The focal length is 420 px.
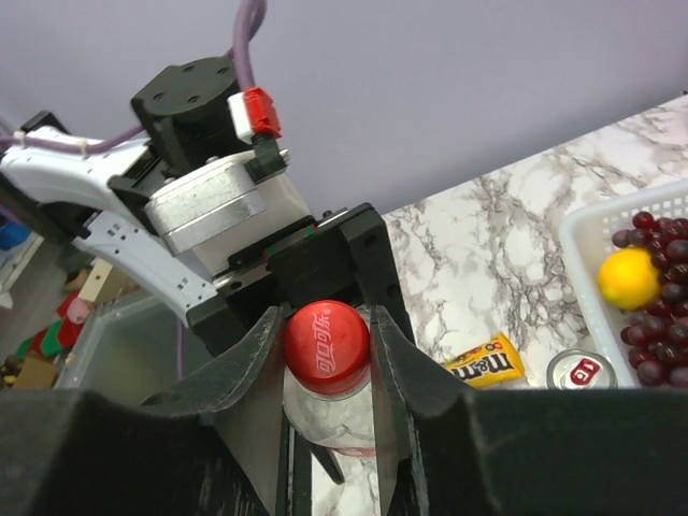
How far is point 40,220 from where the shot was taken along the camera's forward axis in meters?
0.474

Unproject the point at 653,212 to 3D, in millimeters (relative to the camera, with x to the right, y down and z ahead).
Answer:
(344, -54, 469)

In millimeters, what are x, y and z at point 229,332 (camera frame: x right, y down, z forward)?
(-57, 35, 205)

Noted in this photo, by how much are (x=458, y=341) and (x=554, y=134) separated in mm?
452

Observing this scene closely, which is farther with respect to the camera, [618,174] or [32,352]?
[32,352]

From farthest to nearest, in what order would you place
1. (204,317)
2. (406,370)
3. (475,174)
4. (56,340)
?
(56,340), (475,174), (204,317), (406,370)

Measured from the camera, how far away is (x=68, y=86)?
0.646 m

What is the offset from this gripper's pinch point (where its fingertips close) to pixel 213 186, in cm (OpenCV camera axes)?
(-4.5, -4.8, 1.2)

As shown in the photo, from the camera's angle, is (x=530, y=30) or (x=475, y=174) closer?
(x=530, y=30)

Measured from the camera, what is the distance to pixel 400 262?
709 millimetres

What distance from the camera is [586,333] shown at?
49.9cm

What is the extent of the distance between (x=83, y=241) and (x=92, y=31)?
0.326 m

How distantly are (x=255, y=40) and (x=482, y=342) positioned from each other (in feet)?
1.776

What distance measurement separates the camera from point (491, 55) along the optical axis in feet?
2.173

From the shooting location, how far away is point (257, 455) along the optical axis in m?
0.095

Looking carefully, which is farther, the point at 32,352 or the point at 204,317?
the point at 32,352

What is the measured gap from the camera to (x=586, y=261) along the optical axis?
486mm

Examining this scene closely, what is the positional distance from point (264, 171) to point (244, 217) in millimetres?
21

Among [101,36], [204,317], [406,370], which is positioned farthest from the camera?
[101,36]

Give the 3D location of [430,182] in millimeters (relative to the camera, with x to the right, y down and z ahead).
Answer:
(162, -151, 816)

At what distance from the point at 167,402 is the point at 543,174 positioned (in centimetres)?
74.5

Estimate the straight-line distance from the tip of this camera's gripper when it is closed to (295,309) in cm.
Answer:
9.6

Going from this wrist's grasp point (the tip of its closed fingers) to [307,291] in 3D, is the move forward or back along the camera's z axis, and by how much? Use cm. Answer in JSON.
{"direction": "forward", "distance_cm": 8.3}

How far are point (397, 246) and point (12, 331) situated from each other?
228.7cm

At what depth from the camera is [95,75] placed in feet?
2.094

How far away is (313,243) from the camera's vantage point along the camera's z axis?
21.3cm

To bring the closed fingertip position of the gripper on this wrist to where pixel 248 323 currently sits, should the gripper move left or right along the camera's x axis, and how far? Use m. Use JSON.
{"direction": "left", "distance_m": 0.044}
